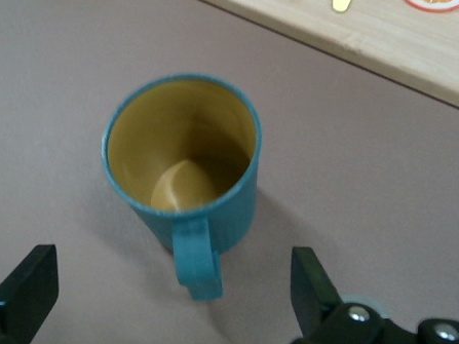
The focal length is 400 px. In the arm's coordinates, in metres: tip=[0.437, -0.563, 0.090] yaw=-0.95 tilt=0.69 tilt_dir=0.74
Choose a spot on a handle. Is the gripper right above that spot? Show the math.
Handle: at (197, 261)
Spot straight below the gripper: (183, 283)
Offset right in the picture ~ 0.008 m
Offset up in the picture ~ 0.008 m
Picture right, in the arm's axes = (cos(yaw), sin(yaw)) = (cos(-0.95), sin(-0.95)) = (0.582, -0.813)
Picture up, in the arm's axes = (-sin(yaw), cos(yaw)) = (0.813, 0.582)
Move = offset right * picture right + offset up * picture up = 0.008 * (0.582, -0.813) + 0.008 * (0.813, 0.582) = (0.011, -0.002) m
Goal = tip + move = (0.437, -0.563) + (0.011, -0.002) = (0.448, -0.565) m
Length of the move = sqrt(0.011**2 + (-0.002)**2) = 0.011 m
Lined up (within 0.02 m)? 0.011 < 0.02, so yes
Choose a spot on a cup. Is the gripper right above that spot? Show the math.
Cup: at (183, 138)
Spot straight below the gripper: (183, 283)
Offset right in the picture ~ -0.006 m
Offset up in the picture ~ 0.099 m
Picture right, in the arm's axes = (cos(yaw), sin(yaw)) = (cos(-0.95), sin(-0.95)) = (0.582, -0.813)
Picture up, in the arm's axes = (-sin(yaw), cos(yaw)) = (0.813, 0.582)
Move = offset right * picture right + offset up * picture up = -0.006 * (0.582, -0.813) + 0.099 * (0.813, 0.582) = (0.077, 0.062) m
Goal = tip + move = (0.437, -0.563) + (0.077, 0.062) = (0.514, -0.501) m
Length of the move = sqrt(0.077**2 + 0.062**2) = 0.099 m
Lined up (within 0.02 m)? 0.099 >= 0.02, so no
